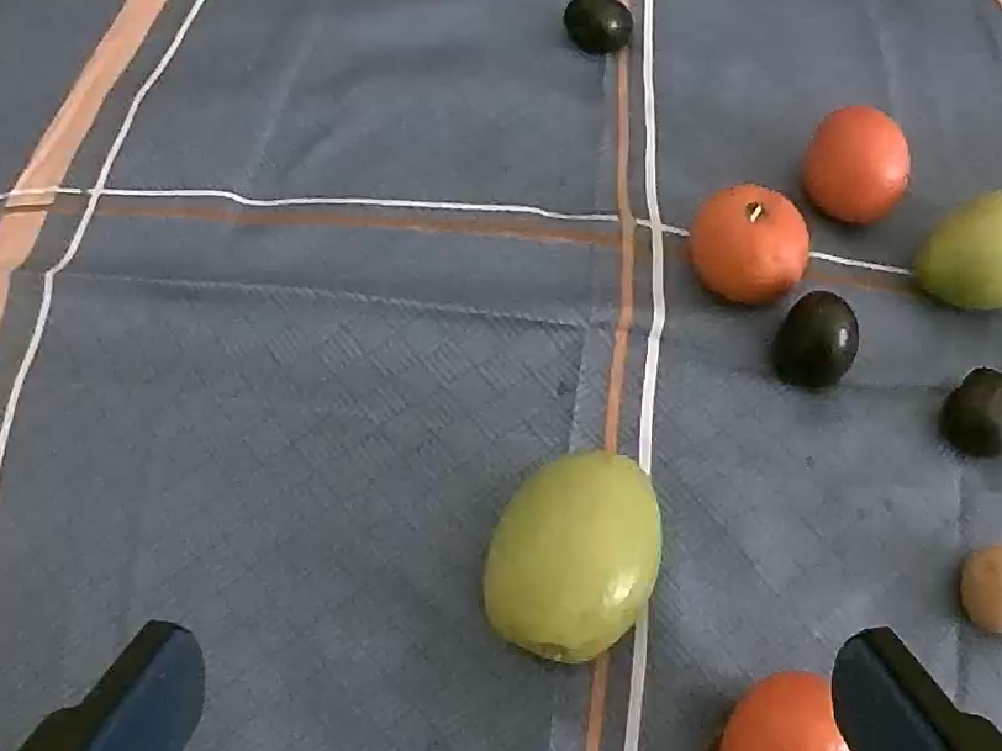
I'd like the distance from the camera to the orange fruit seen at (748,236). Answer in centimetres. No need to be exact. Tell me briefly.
Estimated at 20 cm.

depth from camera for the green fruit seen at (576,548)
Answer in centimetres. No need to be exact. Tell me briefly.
Roughly 16 cm from the viewpoint.

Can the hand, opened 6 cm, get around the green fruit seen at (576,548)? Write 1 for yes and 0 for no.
1

